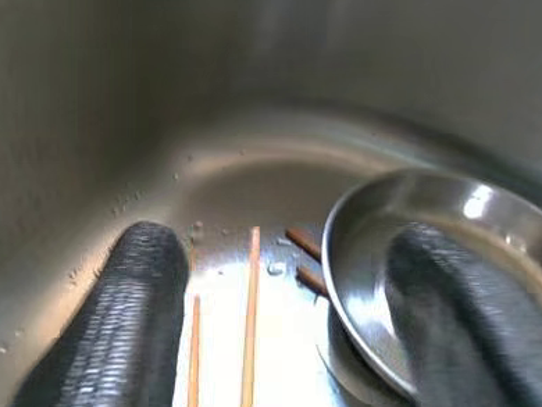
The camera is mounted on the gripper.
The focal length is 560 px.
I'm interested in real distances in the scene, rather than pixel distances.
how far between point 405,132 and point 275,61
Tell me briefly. Just about 0.108 metres.
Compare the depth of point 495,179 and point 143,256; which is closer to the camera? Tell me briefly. Point 143,256 is in front.
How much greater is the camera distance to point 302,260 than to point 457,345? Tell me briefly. 0.290 metres more distance.
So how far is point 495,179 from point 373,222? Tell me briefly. It's about 0.099 metres.
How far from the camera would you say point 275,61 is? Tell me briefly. 0.384 metres, roughly.
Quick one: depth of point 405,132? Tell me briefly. The depth is 0.416 metres.
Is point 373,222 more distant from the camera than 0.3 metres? Yes
